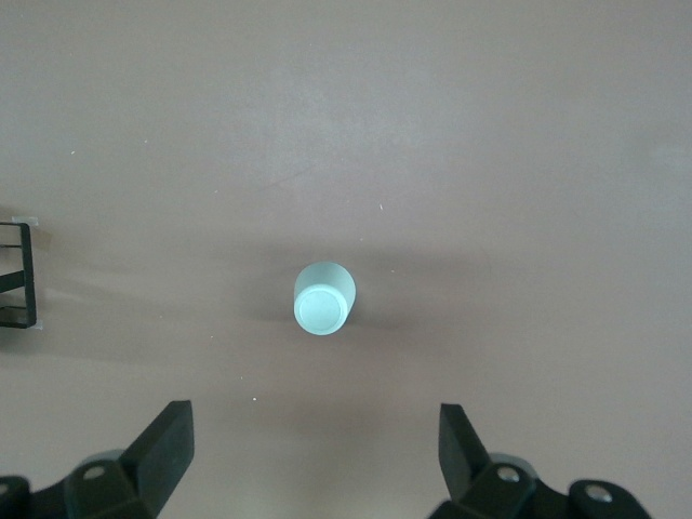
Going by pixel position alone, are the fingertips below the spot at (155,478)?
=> No.
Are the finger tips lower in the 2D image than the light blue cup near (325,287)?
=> Yes.
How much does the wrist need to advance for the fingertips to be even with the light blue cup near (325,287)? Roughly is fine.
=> The light blue cup near (325,287) is 28 cm ahead.
